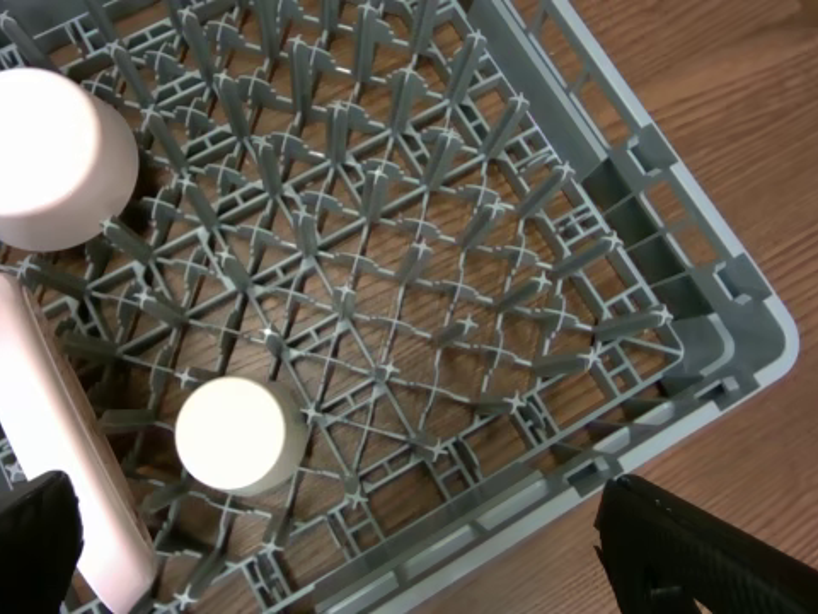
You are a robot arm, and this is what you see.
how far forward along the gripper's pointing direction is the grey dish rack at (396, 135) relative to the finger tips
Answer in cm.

36.7 centimetres or so.

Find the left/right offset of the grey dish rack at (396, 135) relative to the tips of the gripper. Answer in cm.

Best guess: 4.0 centimetres right.

